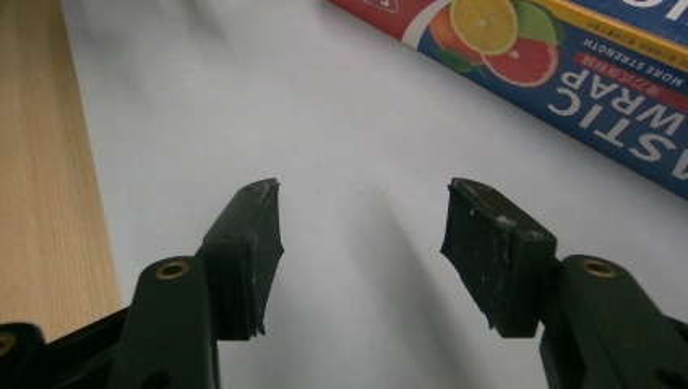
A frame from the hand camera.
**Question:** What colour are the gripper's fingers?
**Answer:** Black

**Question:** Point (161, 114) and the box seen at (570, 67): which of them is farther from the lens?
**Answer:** Of point (161, 114) and the box seen at (570, 67), the more remote from the camera is point (161, 114).

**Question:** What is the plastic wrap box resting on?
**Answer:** A white surface

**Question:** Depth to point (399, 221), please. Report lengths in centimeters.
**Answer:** Point (399, 221) lies at roughly 14.7 centimetres from the camera.

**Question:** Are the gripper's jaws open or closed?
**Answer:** Open

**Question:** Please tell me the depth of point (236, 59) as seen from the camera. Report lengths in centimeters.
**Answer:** Along the camera's viewing axis, point (236, 59) is 20.5 centimetres out.

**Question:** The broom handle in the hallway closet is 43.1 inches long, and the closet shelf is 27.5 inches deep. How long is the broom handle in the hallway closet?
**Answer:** 43.1 inches

